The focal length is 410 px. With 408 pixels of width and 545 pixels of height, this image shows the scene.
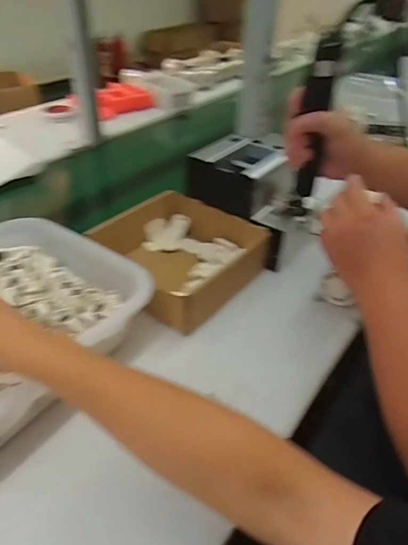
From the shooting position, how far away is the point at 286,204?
0.613 m

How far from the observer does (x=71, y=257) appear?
0.558 m

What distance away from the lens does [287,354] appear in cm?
50.9

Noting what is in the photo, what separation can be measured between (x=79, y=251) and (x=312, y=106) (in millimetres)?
358

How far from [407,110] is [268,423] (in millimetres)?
1036

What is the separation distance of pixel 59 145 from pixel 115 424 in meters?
0.787

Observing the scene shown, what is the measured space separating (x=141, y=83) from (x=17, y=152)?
574 mm

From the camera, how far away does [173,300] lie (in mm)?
496

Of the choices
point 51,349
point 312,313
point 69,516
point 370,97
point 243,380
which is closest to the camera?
point 51,349

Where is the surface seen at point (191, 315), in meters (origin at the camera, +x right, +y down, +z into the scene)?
(-0.015, 0.053, 0.501)

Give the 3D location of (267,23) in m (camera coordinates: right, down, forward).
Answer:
(0.099, -0.388, 0.638)

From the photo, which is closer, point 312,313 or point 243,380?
point 243,380

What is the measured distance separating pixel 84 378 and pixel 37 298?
0.247m

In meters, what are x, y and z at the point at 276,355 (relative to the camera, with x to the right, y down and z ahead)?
(0.091, 0.104, 0.511)

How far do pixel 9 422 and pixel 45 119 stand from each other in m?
0.894

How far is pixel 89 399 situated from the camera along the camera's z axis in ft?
1.038

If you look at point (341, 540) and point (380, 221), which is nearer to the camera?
point (341, 540)

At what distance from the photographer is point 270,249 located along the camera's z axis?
598 mm

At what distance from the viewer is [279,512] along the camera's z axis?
271 millimetres

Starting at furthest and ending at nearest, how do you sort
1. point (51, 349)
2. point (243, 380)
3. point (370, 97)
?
point (370, 97)
point (243, 380)
point (51, 349)

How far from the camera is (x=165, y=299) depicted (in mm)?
507

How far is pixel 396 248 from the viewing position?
1.437 feet

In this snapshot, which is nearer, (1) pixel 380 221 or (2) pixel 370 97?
(1) pixel 380 221
